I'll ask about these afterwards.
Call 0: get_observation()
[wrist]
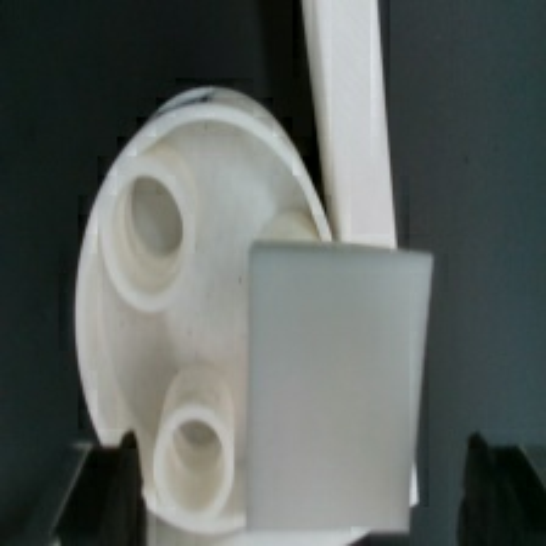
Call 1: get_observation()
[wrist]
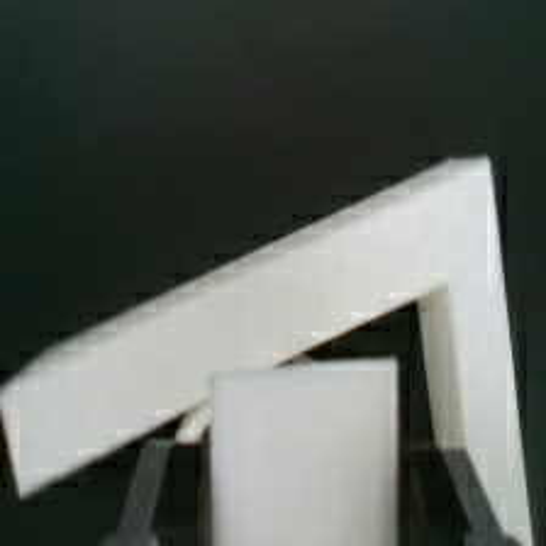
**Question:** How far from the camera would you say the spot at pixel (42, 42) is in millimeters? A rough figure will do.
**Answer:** 148

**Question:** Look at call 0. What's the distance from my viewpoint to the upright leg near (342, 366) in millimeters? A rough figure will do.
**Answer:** 76

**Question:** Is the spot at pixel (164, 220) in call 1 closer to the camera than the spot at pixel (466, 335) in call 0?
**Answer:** Yes.

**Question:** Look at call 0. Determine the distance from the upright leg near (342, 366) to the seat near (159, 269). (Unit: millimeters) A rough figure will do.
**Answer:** 95

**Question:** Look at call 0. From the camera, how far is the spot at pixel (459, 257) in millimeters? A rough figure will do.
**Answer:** 185

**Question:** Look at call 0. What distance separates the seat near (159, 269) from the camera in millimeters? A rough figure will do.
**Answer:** 150

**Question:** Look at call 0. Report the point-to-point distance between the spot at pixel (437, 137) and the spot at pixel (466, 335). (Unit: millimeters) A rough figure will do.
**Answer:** 61

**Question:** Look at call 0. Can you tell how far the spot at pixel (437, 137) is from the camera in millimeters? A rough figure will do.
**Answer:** 172

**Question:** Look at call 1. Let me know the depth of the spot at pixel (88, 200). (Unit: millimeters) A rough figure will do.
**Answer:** 153

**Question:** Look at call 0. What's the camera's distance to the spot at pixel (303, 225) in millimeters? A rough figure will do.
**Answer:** 149

